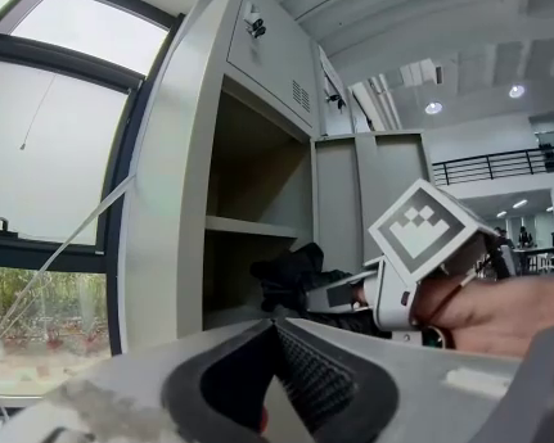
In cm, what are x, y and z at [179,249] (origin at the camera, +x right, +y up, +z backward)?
(-9.8, -2.9, -18.1)

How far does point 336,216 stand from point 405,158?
0.194 metres

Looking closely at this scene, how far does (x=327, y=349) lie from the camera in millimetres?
71

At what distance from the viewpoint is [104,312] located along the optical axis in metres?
0.566

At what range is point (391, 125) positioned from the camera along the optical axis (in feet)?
10.822

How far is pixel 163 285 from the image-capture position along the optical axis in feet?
0.663

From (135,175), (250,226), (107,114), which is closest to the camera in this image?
(250,226)

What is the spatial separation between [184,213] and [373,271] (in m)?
0.192

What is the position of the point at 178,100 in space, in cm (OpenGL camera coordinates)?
(-16.6, 20.6, -27.2)

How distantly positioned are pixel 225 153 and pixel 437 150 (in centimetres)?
482.6

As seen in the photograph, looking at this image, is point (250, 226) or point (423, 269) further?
point (250, 226)

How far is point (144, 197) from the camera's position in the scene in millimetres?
331

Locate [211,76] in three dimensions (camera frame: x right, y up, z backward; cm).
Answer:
(-8.8, 20.1, -22.0)

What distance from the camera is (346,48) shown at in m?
1.245

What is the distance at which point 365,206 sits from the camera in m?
0.362

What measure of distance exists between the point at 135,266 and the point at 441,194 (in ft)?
1.561

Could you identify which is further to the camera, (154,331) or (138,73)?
(138,73)

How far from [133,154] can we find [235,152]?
1.686 ft

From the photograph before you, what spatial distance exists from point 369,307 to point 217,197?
0.589 metres

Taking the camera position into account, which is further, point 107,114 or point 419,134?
point 107,114

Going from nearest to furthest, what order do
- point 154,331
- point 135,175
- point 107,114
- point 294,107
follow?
point 154,331 < point 294,107 < point 135,175 < point 107,114

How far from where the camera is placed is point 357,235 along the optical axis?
367 millimetres

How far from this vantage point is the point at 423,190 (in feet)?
0.450
